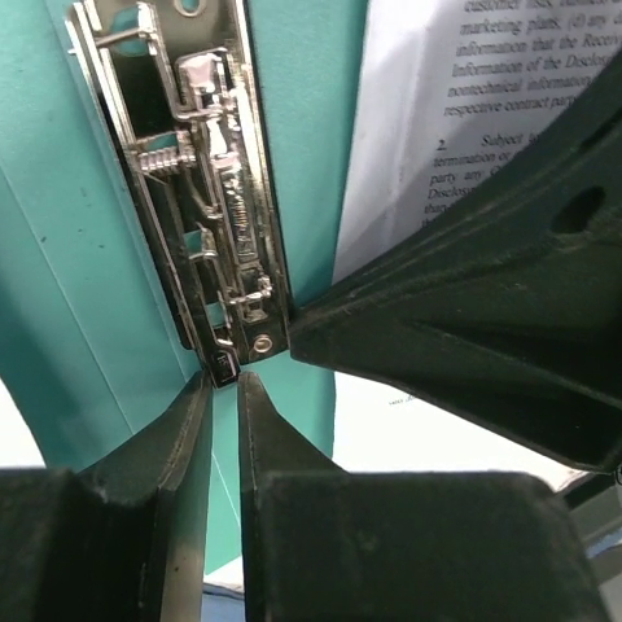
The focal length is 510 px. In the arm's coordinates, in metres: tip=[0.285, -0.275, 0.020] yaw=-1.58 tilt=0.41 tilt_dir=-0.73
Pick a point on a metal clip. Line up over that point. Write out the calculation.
Metal clip: at (166, 64)
Going straight down, the gripper lands at: (227, 374)
Error right in the image: about -0.012 m
Error up in the image: about 0.085 m
Image right, in the arm's axes = (cos(yaw), sin(yaw)) = (cos(-1.58), sin(-1.58)) = (-0.009, -1.000)
Image up, in the arm's axes = (-sin(yaw), cos(yaw)) = (1.000, -0.009)
Move = error right * image right + error up * image up = -0.012 * (-0.009, -1.000) + 0.085 * (1.000, -0.009) = (0.085, 0.011) m
Goal = tip + move = (0.285, -0.275) + (0.085, 0.011) = (0.370, -0.264) m
Distance to move = sqrt(0.085^2 + 0.011^2) = 0.086 m
Lined up before moving (within 0.02 m)? 0.086 >= 0.02, so no
